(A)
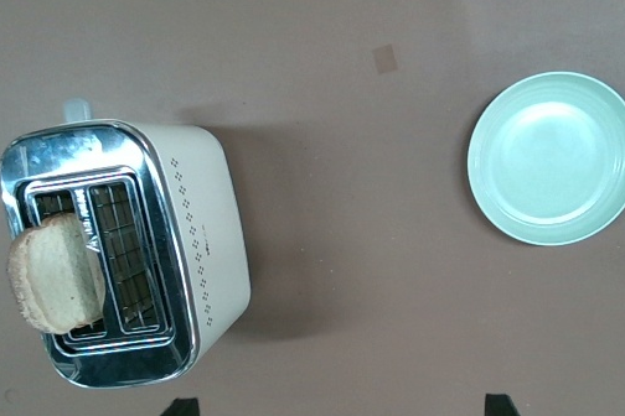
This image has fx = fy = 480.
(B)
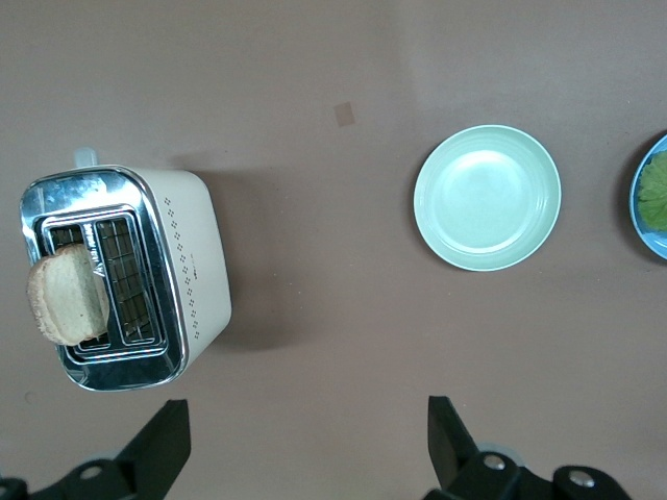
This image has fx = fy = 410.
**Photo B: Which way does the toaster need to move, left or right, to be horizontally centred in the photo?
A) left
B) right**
B

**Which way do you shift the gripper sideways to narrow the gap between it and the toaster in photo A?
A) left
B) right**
A

